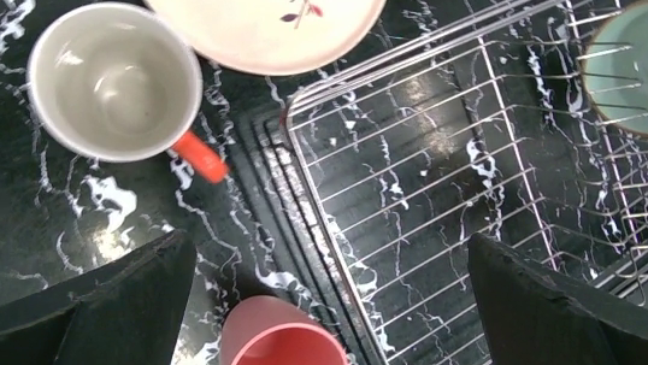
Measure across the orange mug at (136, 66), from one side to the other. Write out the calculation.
True span ≈ 8.1 cm
Edges: (118, 162), (148, 11)
Apparent span = √((148 - 118)² + (162 - 11)²) = 154 px
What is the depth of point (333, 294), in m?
0.400
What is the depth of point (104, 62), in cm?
30.7
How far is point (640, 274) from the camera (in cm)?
52.2
